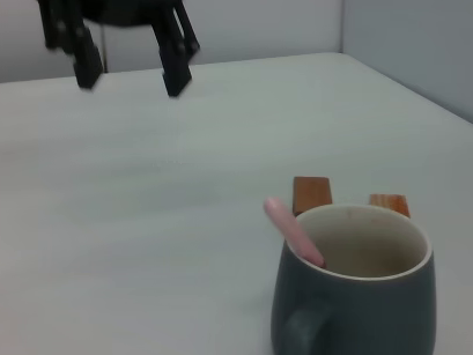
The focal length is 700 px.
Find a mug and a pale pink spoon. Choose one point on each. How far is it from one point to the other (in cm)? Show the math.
Mug: pixel (354, 322), depth: about 35.1 cm
Pale pink spoon: pixel (302, 246), depth: about 35.8 cm
Offset in the image plane: about 4.5 cm
Depth offset = 35.8 - 35.1 = 0.7 cm
Total distance = sqrt(offset in the image plane^2 + depth offset^2) = sqrt(4.5^2 + 0.7^2) = 4.6 cm
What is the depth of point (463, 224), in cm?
57.4
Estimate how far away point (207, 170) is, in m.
0.656
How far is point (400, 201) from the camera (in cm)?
57.6
